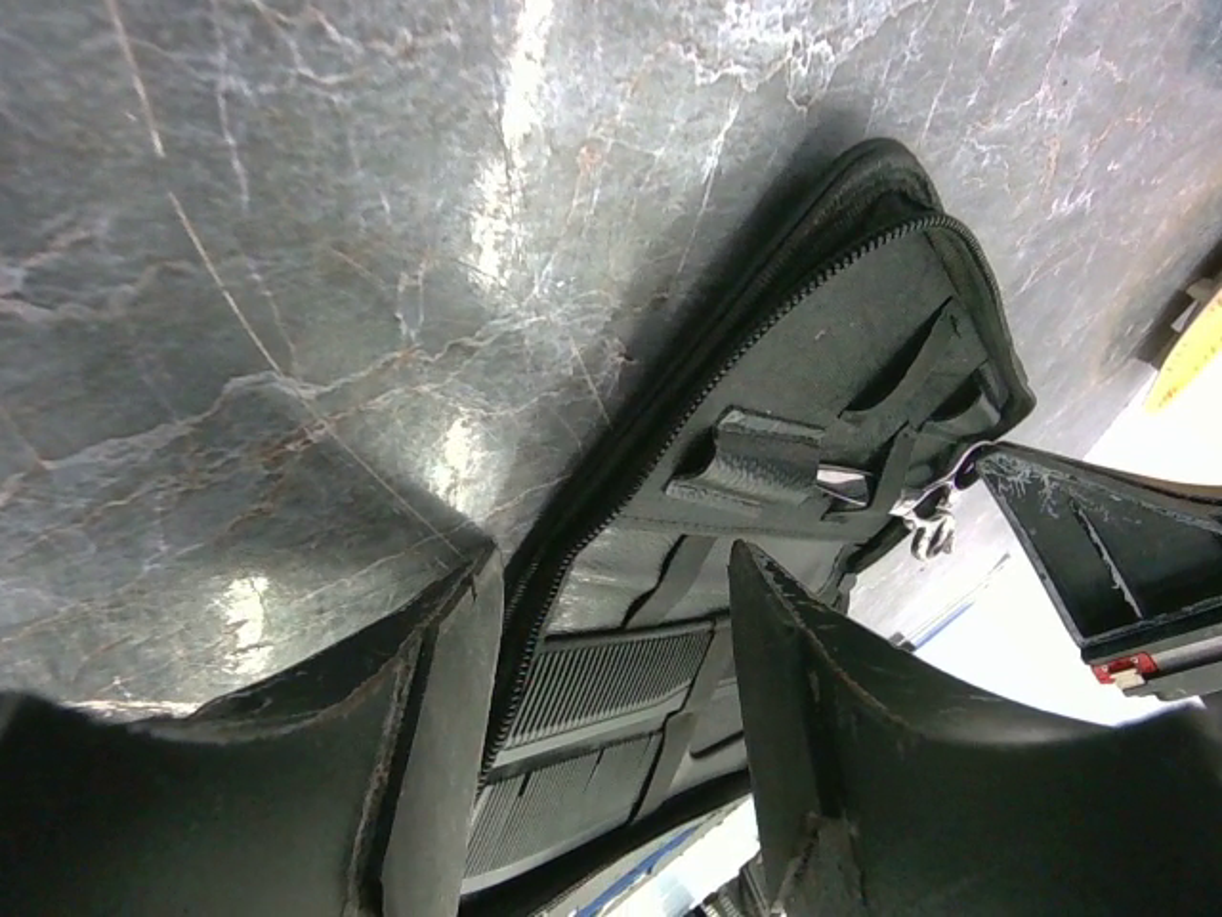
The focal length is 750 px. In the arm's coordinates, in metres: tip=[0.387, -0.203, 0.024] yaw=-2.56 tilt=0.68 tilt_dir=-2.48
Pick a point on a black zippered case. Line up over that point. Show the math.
Black zippered case: pixel (837, 373)
Going straight down, the gripper lands at: (591, 531)
Error right in the image: about 0.070 m
Error up in the image: about 0.008 m
Image right, in the arm's axes = (cos(yaw), sin(yaw)) = (cos(-2.56), sin(-2.56)) = (-0.836, -0.549)
Image up, in the arm's axes = (-sin(yaw), cos(yaw)) = (0.549, -0.836)
Move = error right * image right + error up * image up = 0.070 * (-0.836, -0.549) + 0.008 * (0.549, -0.836) = (-0.054, -0.045) m
Goal = tip + move = (0.387, -0.203) + (-0.054, -0.045) = (0.333, -0.248) m
Length of the move = sqrt((-0.054)^2 + (-0.045)^2) = 0.070 m
Lined up before moving (within 0.02 m)? 0.070 >= 0.02, so no
